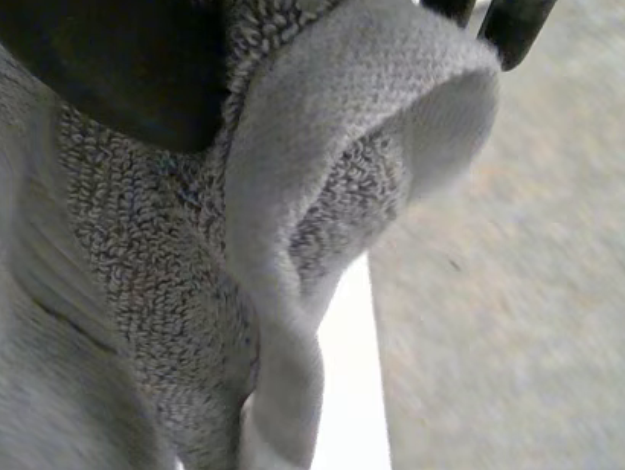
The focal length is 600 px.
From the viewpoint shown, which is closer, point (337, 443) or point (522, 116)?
point (337, 443)

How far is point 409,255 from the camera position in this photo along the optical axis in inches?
28.27

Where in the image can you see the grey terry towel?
[17,338]

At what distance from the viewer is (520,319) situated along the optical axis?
2.097 ft

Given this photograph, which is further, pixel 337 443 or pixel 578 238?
pixel 578 238

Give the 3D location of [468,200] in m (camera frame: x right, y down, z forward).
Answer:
(0.182, -0.041, 0.715)

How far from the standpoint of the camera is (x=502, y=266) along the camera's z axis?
669 mm

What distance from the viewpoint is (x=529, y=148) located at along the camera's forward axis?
712mm

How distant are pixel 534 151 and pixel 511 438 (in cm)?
31.7

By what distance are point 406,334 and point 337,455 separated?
0.687ft

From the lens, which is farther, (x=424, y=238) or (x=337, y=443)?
(x=424, y=238)

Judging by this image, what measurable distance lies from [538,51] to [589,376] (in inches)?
15.75

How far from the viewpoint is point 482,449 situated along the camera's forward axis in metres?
0.606

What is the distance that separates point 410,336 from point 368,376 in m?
0.079

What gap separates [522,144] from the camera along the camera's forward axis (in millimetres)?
718

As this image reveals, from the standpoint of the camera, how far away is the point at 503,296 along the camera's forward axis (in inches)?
25.80

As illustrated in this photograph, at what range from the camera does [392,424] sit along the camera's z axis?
647 millimetres

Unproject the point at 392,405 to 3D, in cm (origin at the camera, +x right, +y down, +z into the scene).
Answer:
(8.3, 17.9, 65.5)
